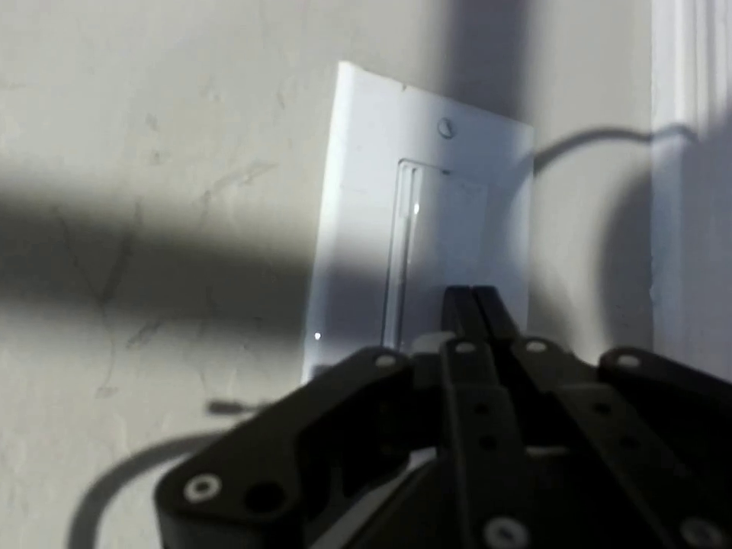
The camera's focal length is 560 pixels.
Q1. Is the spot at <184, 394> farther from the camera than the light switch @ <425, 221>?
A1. No.

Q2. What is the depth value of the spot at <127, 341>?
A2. 5.8 in.

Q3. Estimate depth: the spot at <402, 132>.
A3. 7.4 in.

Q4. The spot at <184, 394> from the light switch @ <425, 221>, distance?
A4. 3.7 in.

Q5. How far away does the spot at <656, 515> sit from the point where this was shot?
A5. 2.8 in.

